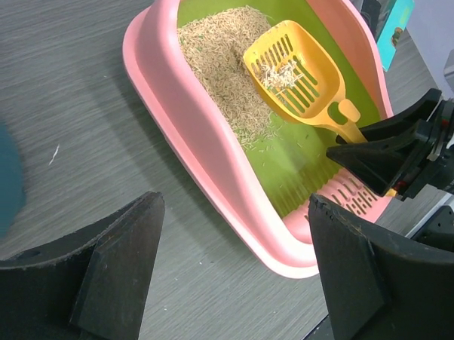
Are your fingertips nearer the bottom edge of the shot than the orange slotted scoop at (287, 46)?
Yes.
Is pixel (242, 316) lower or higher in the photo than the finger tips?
Lower.
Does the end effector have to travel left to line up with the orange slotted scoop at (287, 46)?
No.
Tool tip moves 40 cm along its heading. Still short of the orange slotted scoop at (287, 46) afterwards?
No.
